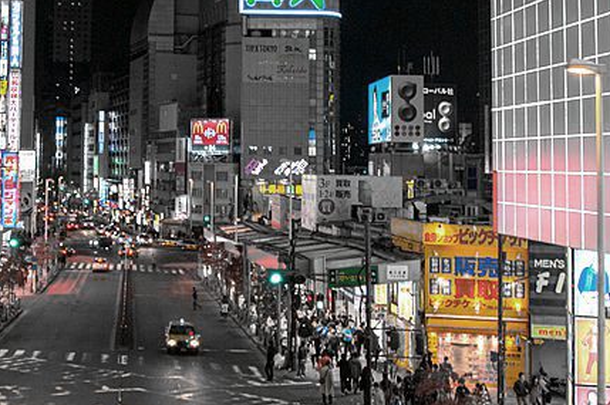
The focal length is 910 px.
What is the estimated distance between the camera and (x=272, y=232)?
69.1 meters

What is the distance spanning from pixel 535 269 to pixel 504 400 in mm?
6188

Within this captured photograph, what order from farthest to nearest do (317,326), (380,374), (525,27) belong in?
(317,326) → (380,374) → (525,27)

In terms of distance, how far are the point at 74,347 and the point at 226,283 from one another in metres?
24.8

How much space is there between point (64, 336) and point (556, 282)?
2902 cm

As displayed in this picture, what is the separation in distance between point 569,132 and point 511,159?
15.1ft

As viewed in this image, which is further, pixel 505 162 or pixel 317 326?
pixel 317 326

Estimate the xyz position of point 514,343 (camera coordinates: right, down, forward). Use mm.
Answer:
(8406, 5788, 38733)

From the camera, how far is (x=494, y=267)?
37997mm

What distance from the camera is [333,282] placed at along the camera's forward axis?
3799cm

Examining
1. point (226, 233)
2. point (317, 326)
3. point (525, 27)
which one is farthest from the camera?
point (226, 233)

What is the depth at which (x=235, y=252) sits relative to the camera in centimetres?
7759

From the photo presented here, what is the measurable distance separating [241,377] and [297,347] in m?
5.58

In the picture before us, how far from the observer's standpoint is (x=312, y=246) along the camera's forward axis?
51491mm

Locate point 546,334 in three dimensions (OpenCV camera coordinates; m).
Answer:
(9.58, 5.35, 38.30)

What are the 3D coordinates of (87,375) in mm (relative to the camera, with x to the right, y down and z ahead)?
(-9959, 7962, 40693)

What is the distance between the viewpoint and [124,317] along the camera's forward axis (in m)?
61.9

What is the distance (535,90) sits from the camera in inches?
1307

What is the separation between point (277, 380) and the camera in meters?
42.4

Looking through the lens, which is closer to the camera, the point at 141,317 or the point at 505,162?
the point at 505,162

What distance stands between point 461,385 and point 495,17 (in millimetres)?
16827

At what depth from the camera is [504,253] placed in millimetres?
37316
